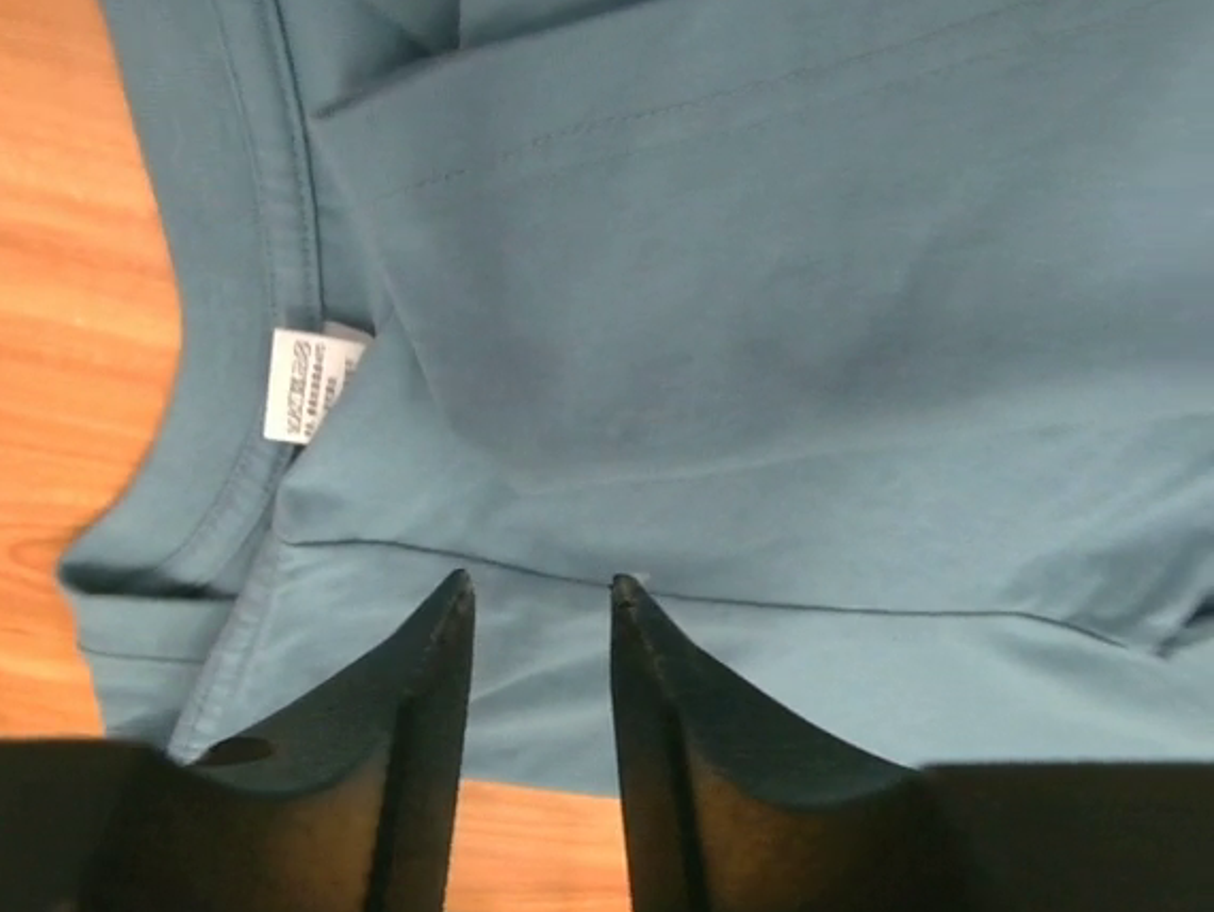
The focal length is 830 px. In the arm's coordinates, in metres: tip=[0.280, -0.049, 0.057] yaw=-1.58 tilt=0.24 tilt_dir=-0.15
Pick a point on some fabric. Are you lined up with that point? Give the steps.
Fabric: at (780, 288)
Where the gripper would land: (536, 470)
Offset right in the picture ≈ 0.049 m
Offset up in the picture ≈ 0.038 m
Picture right, in the arm's axes = (cos(yaw), sin(yaw)) = (cos(-1.58), sin(-1.58)) = (-0.009, -1.000)
Picture up, in the arm's axes = (-sin(yaw), cos(yaw)) = (1.000, -0.009)
Move = offset right × picture right + offset up × picture up = 0.049 × (-0.009, -1.000) + 0.038 × (1.000, -0.009) = (0.038, -0.049) m
New position = tip + move = (0.280, -0.049) + (0.038, -0.049) = (0.318, -0.098) m
Length of the move = √(0.038² + (-0.049)²) = 0.062 m
Lined up (within 0.02 m)? 0.062 ≥ 0.02, so no
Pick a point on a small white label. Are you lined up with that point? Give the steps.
Small white label: at (312, 367)
Where the gripper would land: (536, 470)
Offset right in the picture ≈ -0.046 m
Offset up in the picture ≈ 0.023 m
Picture right, in the arm's axes = (cos(yaw), sin(yaw)) = (cos(-1.58), sin(-1.58)) = (-0.009, -1.000)
Picture up, in the arm's axes = (-sin(yaw), cos(yaw)) = (1.000, -0.009)
Move = offset right × picture right + offset up × picture up = -0.046 × (-0.009, -1.000) + 0.023 × (1.000, -0.009) = (0.023, 0.046) m
New position = tip + move = (0.280, -0.049) + (0.023, 0.046) = (0.303, -0.003) m
Length of the move = √(0.023² + 0.046²) = 0.051 m
Lined up (within 0.02 m)? 0.051 ≥ 0.02, so no
